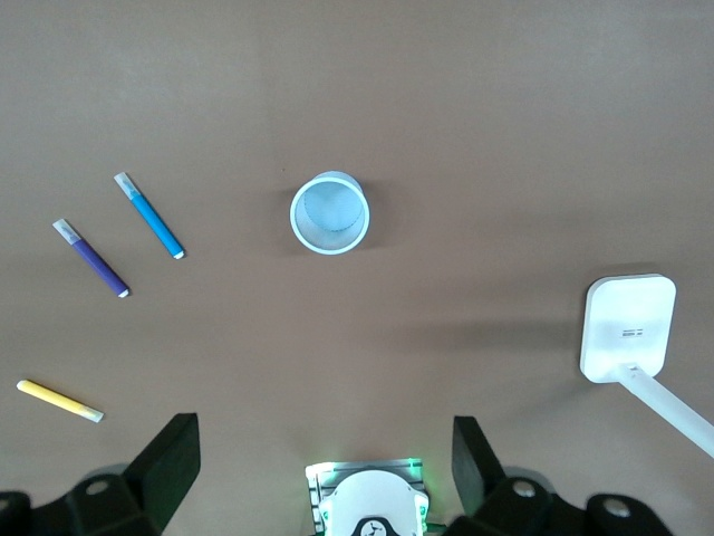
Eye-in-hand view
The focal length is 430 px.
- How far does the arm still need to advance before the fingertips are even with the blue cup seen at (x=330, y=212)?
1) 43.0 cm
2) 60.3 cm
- 1
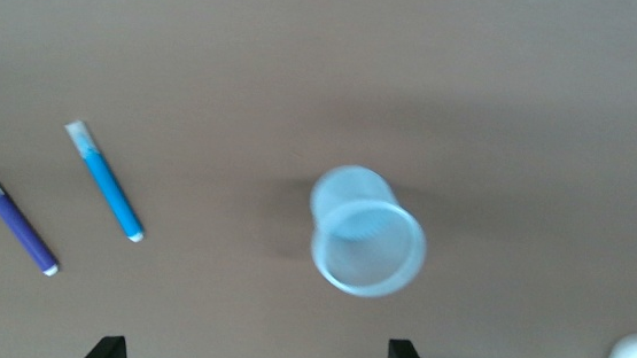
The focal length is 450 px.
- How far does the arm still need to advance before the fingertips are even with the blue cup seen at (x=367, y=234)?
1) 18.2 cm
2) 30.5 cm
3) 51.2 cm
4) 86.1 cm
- 2
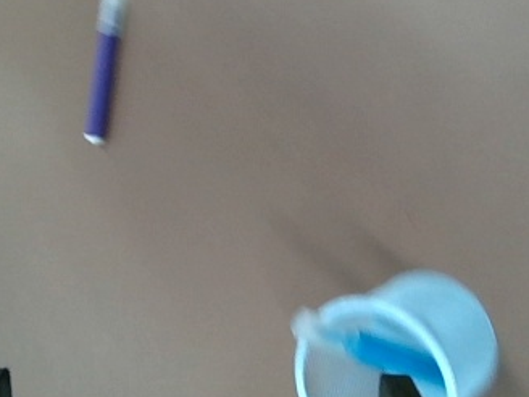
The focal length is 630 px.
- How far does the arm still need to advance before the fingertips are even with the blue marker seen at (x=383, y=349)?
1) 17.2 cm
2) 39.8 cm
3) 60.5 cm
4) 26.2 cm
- 1
